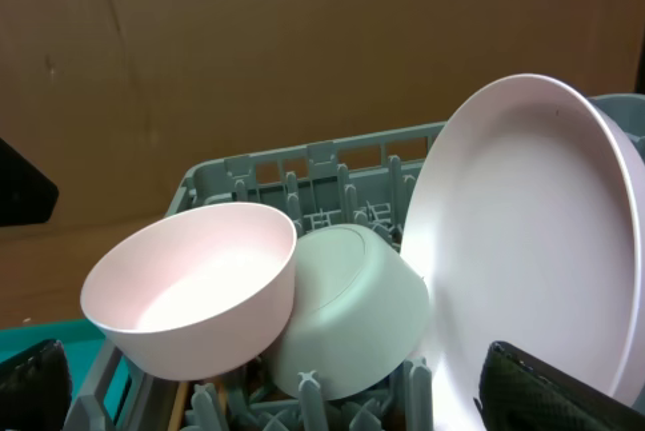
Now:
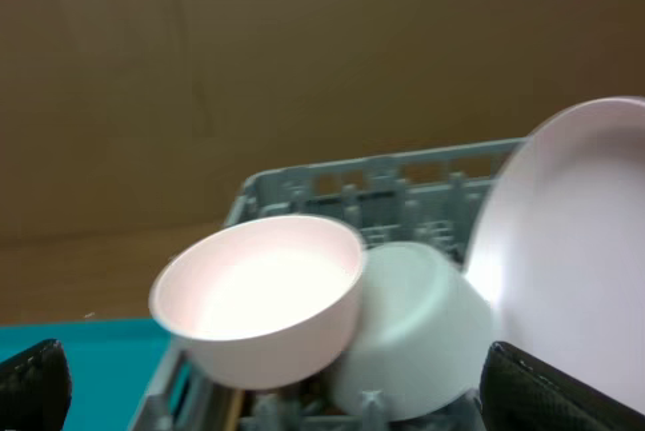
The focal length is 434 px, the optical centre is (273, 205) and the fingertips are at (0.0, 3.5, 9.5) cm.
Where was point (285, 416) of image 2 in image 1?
[228, 405]
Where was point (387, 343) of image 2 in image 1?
[323, 324]
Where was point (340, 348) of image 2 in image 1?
[277, 332]
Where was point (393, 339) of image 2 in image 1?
[329, 319]
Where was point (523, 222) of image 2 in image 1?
[451, 198]
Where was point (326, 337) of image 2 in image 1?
[261, 321]
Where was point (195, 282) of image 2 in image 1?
[130, 275]
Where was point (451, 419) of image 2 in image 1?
[389, 393]
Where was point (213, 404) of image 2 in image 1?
[154, 401]
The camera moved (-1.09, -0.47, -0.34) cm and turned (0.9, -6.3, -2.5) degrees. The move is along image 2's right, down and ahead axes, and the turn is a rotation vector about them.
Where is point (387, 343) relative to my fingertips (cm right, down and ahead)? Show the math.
In image 1: (323, 324)
Lens distortion: small
With the camera's turn undone = (323, 324) rotated by (-0.9, 6.3, 2.5) degrees = (367, 337)
Parallax in x = 367 − 387 = -20 px
Pixels from centre = 367 − 273 = 94 px
Depth = (focal length × move right − pixels from centre × move ahead) / parallax = (434 × (-1.09) − 94 × (-0.34)) / (-20) = (-473.06 − (-31.96)) / (-20) = -441.1 / (-20) = 22.1 cm
Right of the camera = (x − centre x) × depth / focal length = (387 − 273) × 22.1 / 434 = 5.8 cm
Down from the camera = (y − centre y) × depth / focal length = (343 − 205) × 22.1 / 434 = 7.0 cm
Offset = (right, down, depth) − fingertips = (5.8, 7.0, 22.1) − (0.0, 3.5, 9.5) = (5.8, 3.5, 12.6) cm
Between the fingers? no
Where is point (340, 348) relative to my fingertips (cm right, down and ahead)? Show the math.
In image 1: (277, 332)
Lens distortion: small
With the camera's turn undone = (277, 332) rotated by (-0.9, 6.3, 2.5) degrees = (319, 341)
Parallax in x = 319 − 340 = -21 px
Pixels from centre = 319 − 273 = 46 px
Depth = (focal length × move right − pixels from centre × move ahead) / parallax = (434 × (-1.09) − 46 × (-0.34)) / (-21) = (-473.06 − (-15.64)) / (-21) = -457.42 / (-21) = 21.8 cm
Right of the camera = (x − centre x) × depth / focal length = (340 − 273) × 21.8 / 434 = 3.4 cm
Down from the camera = (y − centre y) × depth / focal length = (348 − 205) × 21.8 / 434 = 7.2 cm
Offset = (right, down, depth) − fingertips = (3.4, 7.2, 21.8) − (0.0, 3.5, 9.5) = (3.4, 3.7, 12.3) cm
Between the fingers? no
